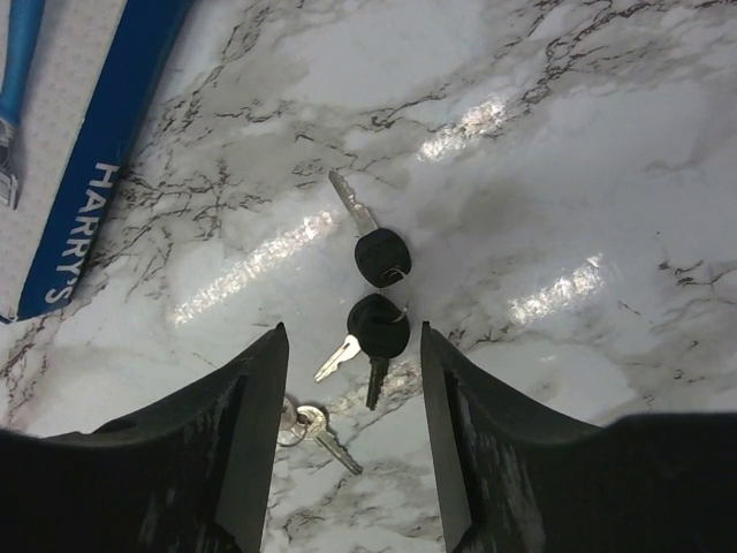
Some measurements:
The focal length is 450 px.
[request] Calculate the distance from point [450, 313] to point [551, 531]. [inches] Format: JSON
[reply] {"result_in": 5.8}
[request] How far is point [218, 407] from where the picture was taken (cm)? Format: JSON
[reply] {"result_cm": 8.4}
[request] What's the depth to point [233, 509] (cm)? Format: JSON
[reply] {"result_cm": 8.9}
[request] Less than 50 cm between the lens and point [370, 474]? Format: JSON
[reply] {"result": true}
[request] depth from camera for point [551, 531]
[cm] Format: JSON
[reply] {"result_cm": 5.0}
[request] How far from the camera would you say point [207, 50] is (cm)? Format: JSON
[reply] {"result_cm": 19.0}
